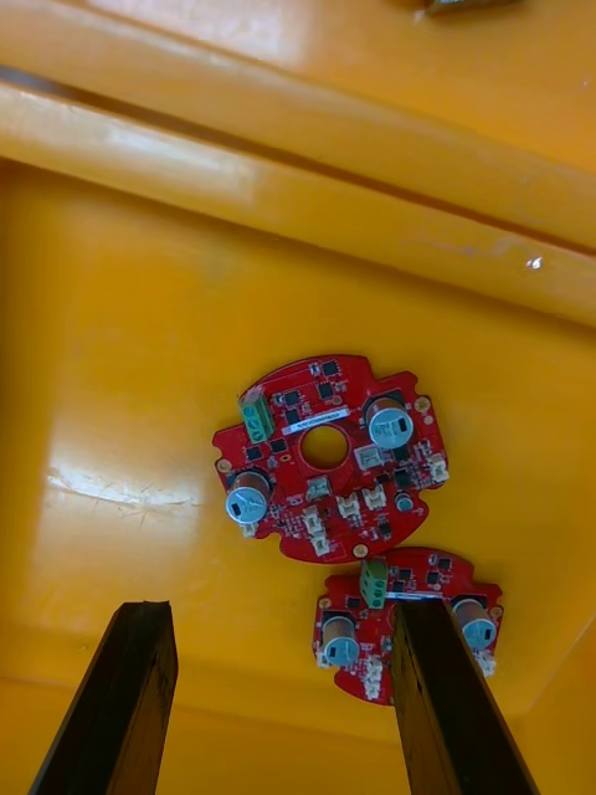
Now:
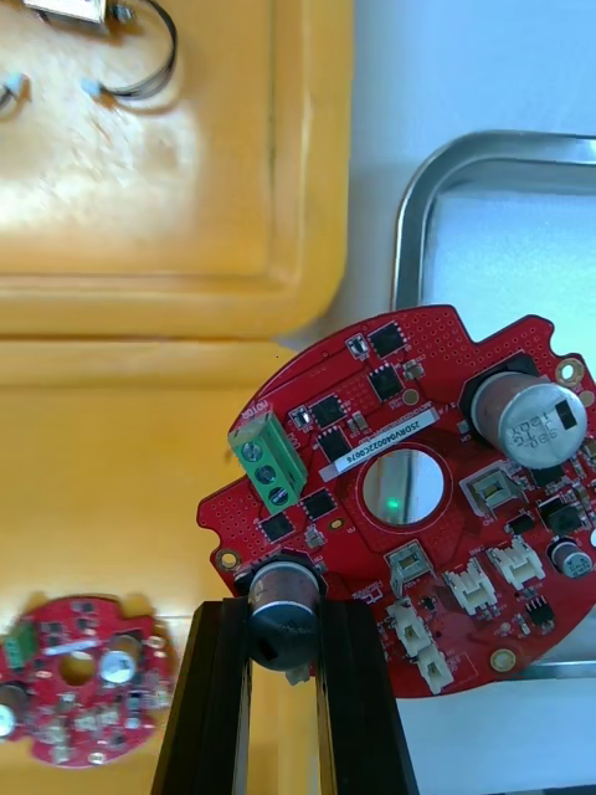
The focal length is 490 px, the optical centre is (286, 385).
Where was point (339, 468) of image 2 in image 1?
moved
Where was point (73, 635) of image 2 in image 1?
[420, 586]
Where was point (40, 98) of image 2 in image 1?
out of view
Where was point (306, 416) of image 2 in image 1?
moved
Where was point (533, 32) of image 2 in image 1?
out of view
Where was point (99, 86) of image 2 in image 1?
out of view
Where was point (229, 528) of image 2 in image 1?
moved
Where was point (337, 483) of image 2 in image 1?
moved
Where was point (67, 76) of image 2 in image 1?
out of view
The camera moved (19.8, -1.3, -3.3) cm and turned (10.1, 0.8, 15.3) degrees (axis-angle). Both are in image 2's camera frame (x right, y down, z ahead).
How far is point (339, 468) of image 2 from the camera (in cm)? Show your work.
Same point in image 1: it moved, so can't triangulate
Depth: about 11.6 cm
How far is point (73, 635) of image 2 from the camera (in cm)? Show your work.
Same point in image 1: (420, 586)
Lens distortion: small
Without the rotation = (420, 586) rotated by (-10.1, -0.8, -15.3) degrees = (488, 646)
Parallax in x = 488 - 73 = 415 px
Pixels from centre = 488 - 286 = 202 px
Depth = (focal length * move right - pixels from centre * move ahead) / parallax = (490 * 19.8 - 202 * (-3.3)) / 415 = (9702 - (-666.6)) / 415 = 10368.6 / 415 = 25.0 cm
